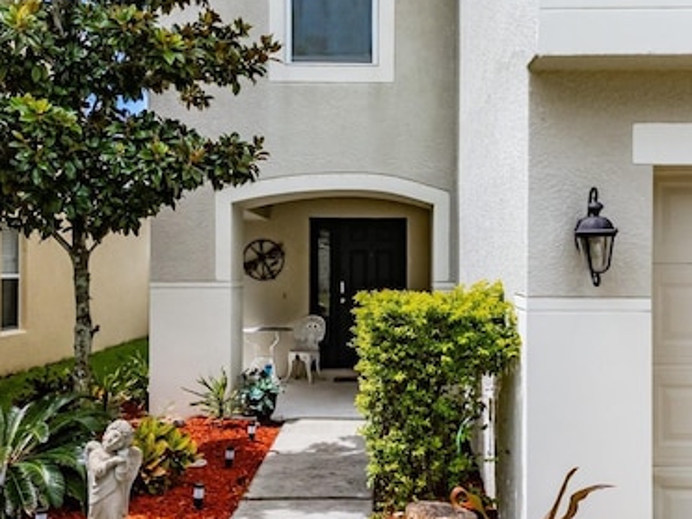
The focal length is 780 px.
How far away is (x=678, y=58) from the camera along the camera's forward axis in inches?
180

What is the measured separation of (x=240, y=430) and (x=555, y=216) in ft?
18.1

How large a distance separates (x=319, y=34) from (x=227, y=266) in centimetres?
315

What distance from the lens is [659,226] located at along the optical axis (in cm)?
509

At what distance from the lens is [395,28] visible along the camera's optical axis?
9.88 m

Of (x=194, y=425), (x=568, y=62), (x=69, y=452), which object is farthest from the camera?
(x=194, y=425)

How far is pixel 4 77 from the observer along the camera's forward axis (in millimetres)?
7328

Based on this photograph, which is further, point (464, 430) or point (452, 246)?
point (452, 246)

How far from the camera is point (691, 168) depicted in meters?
4.86

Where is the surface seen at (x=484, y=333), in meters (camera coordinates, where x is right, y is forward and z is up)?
(0.96, 5.36, -0.51)

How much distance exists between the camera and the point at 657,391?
512cm

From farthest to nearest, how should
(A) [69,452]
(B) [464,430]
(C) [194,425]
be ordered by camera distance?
(C) [194,425] > (A) [69,452] > (B) [464,430]

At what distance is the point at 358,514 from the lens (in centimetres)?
637

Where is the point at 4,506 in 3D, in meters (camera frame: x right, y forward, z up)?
(-2.59, 6.18, -1.89)

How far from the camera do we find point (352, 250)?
13.3 metres

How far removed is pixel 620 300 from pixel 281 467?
4164mm

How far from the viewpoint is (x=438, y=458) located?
5.72 metres

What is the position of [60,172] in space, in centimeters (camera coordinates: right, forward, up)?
(-246, 696, 76)

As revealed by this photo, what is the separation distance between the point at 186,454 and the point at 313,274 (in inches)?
243

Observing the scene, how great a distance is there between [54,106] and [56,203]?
851 mm

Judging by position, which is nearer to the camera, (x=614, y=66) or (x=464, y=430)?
(x=614, y=66)

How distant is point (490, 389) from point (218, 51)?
4.18m

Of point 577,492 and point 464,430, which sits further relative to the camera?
point 464,430
